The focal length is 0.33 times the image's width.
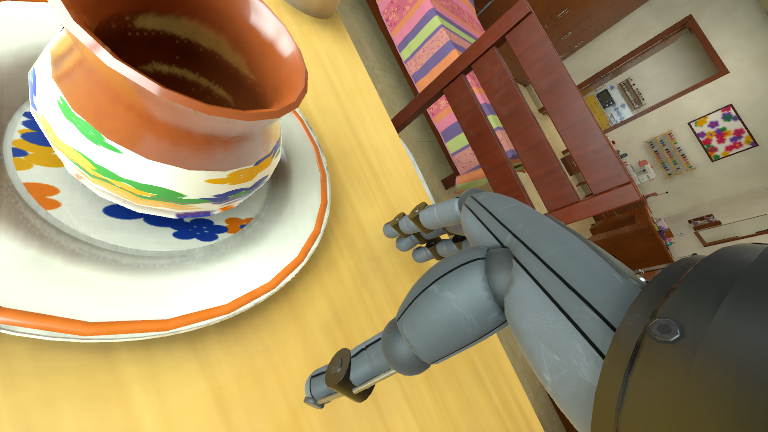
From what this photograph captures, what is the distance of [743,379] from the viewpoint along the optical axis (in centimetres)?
2.9

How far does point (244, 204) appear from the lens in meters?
0.16

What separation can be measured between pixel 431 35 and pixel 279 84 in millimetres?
1992

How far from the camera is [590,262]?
63mm

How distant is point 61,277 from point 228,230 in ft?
0.20

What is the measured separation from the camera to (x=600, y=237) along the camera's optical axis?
386.0 centimetres

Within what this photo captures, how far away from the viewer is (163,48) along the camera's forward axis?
127 millimetres

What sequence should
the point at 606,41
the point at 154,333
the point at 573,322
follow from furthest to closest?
the point at 606,41 > the point at 154,333 > the point at 573,322

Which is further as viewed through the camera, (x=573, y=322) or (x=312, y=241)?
(x=312, y=241)

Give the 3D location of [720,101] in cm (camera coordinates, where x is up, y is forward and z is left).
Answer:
(180.2, 434.6, -529.5)

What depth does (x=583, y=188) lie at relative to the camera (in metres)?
5.71

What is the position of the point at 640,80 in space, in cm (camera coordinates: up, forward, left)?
(356.1, 725.9, -674.2)

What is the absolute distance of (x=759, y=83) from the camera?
4081mm

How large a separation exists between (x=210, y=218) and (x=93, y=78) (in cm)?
7.9

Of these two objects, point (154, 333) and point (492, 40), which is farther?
point (492, 40)

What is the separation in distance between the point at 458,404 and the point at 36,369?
235 millimetres

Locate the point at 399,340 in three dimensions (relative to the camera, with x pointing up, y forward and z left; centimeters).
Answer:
(-3.9, 8.6, -0.5)

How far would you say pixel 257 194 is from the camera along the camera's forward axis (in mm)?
168

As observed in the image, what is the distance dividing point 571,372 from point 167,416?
14.7cm

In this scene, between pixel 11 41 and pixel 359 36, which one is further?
pixel 359 36

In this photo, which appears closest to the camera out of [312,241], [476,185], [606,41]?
[312,241]

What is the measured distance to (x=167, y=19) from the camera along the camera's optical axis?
109mm

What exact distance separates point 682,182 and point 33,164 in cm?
711.2
